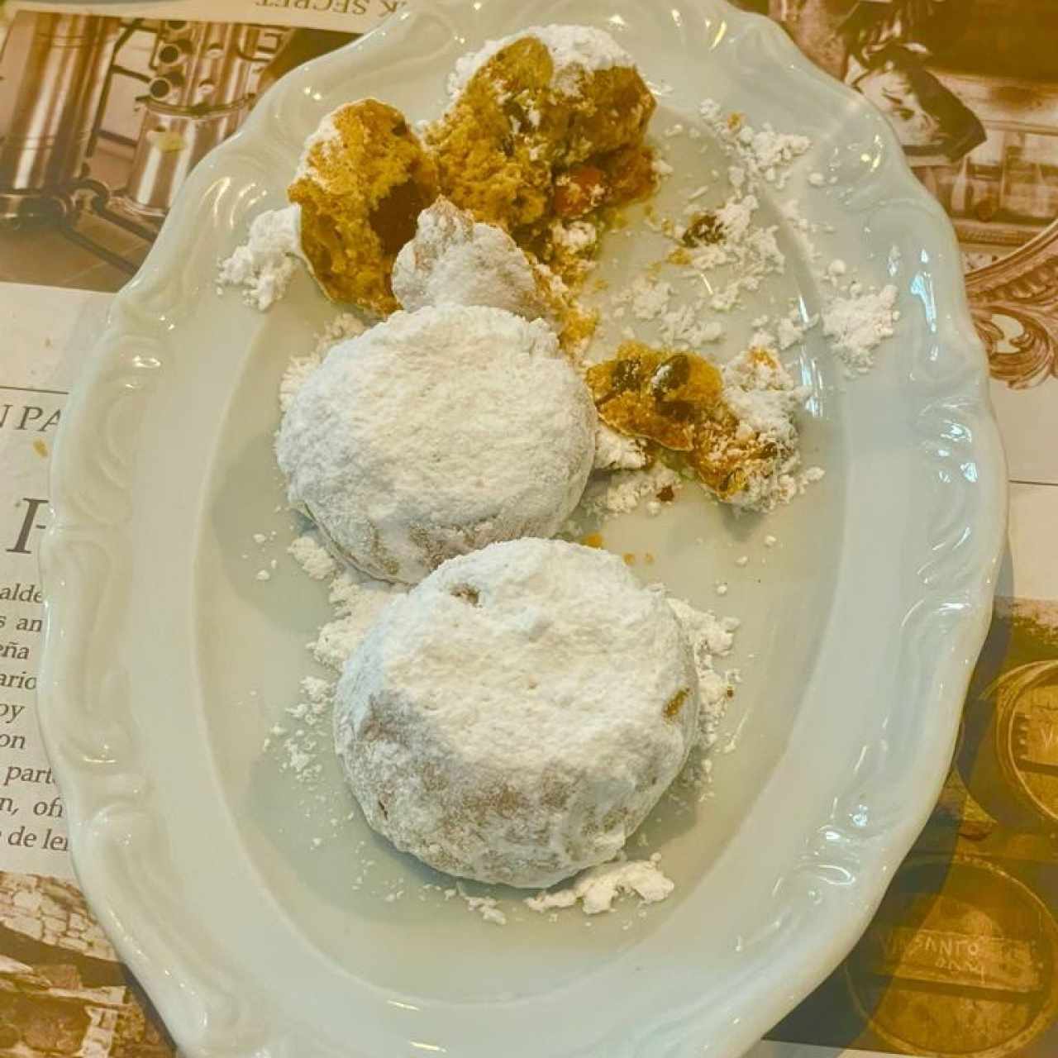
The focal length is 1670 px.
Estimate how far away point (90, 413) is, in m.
0.295
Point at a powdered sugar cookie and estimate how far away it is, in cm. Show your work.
Position in the image: (518, 711)
Edge pixels: (359, 803), (677, 622)
Size in pixels = √((677 − 359)² + (803 − 622)²) = 366 px
True size ≈ 5.7 cm
Distance from the camera = focal length × true size / size in pixels = 1670 × 5.7 / 366 = 26.0 cm
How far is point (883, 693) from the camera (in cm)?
27.1
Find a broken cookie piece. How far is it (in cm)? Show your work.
Position in the image: (546, 138)
Edge pixels: (517, 241), (578, 27)
Size in pixels = √((578 − 517)² + (241 − 27)²) = 223 px
True size ≈ 4.1 cm
Distance from the camera = focal length × true size / size in pixels = 1670 × 4.1 / 223 = 30.7 cm
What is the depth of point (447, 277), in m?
0.290
